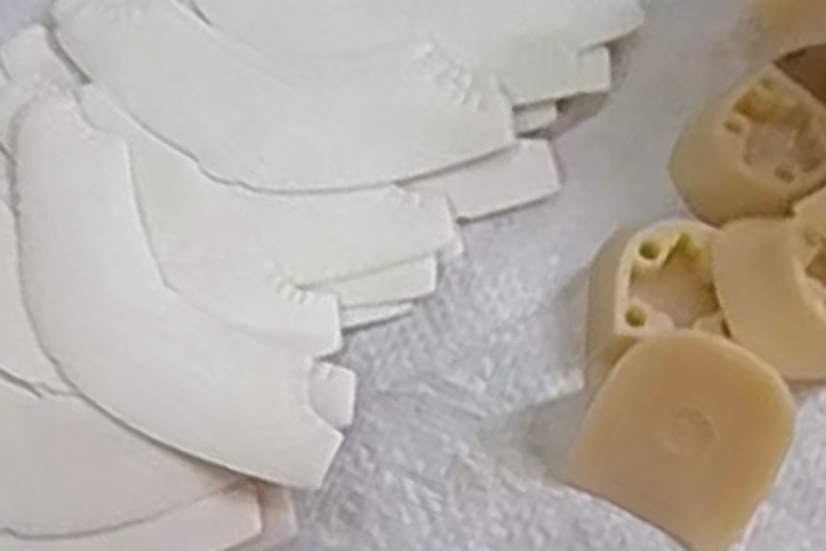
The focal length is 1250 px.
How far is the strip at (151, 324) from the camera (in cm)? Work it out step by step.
Endpoints: (13, 137), (320, 486)
True span ≈ 10.8 cm
Apparent span = √((320 − 13)² + (486 − 137)²) = 465 px
Depth = focal length × true span ÷ apparent span = 1250 × 10.8 ÷ 465 = 29.0 cm
